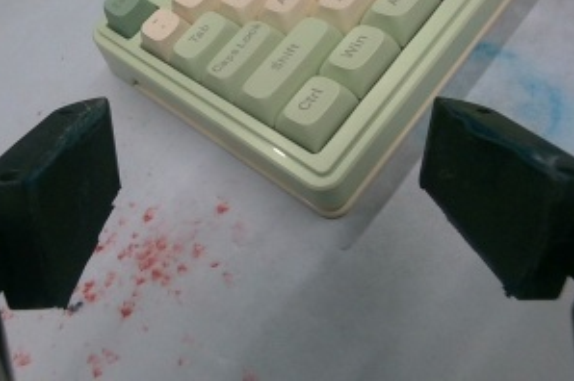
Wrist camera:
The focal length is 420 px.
If a robot that mixes up left and right were told to grab the one on the right in this view, which of the Ctrl key at pixel (314, 114) or the green key at pixel (128, 8) would it grab?
The green key
If the green key at pixel (128, 8) and the Ctrl key at pixel (314, 114) swapped places, on which side of the green key at pixel (128, 8) would the Ctrl key at pixel (314, 114) then be in the image, left or right?
Left
